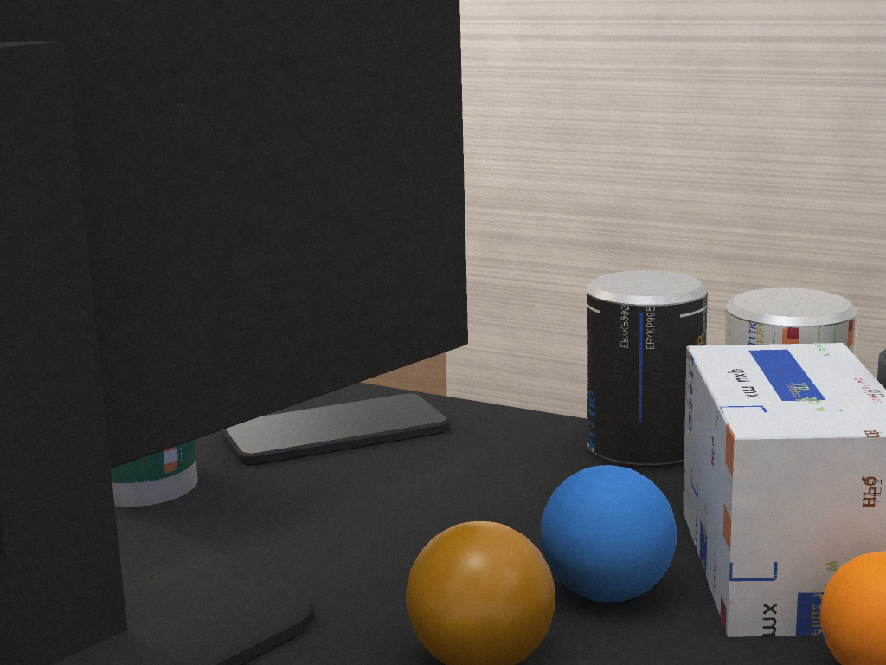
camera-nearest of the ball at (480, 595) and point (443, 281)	the ball at (480, 595)
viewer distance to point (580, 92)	121 cm
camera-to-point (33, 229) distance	55 cm
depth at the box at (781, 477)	60 cm
